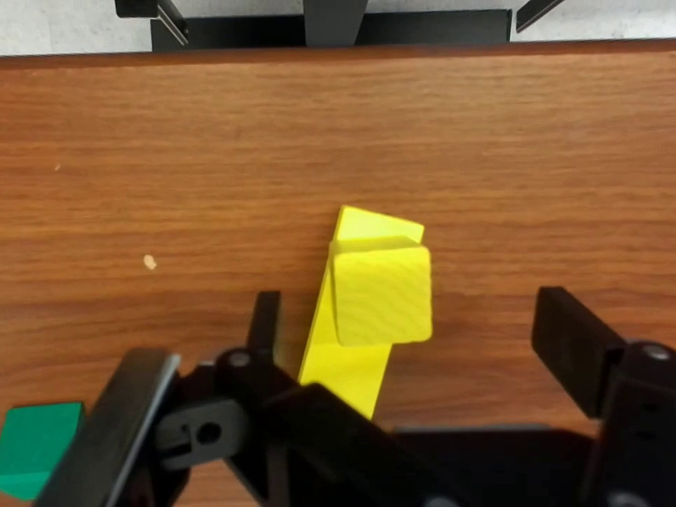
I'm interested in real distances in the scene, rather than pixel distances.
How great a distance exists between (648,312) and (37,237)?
0.819ft

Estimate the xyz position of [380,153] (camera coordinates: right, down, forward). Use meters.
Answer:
(0.017, -0.039, 0.201)

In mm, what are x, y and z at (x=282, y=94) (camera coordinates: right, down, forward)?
(-21, -61, 196)

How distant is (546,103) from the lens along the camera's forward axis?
20.0 centimetres

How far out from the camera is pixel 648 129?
7.98 inches

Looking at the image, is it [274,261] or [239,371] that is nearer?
[239,371]

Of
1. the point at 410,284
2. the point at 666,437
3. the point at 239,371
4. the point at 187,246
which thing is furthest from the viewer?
the point at 187,246

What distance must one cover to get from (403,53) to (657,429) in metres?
0.155

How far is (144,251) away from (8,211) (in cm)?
5.5

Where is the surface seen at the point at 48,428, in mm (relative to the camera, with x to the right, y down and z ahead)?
(-118, 71, 208)

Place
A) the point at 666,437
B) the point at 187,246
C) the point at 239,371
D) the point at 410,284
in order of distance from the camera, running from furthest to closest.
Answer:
the point at 187,246 > the point at 410,284 > the point at 239,371 > the point at 666,437

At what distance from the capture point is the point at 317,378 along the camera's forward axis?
197 millimetres

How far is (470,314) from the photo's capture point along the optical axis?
0.701 ft

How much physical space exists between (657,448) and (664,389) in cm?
2.1

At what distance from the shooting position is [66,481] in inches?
3.16

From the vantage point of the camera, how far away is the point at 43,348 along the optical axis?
212mm

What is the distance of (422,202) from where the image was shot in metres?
0.205

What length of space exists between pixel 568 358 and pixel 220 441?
0.312ft

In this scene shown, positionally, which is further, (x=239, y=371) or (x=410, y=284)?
(x=410, y=284)

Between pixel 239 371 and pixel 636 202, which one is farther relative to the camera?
pixel 636 202

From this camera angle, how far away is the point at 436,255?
20.9 centimetres

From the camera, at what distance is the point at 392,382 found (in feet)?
0.716

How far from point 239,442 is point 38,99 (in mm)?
158
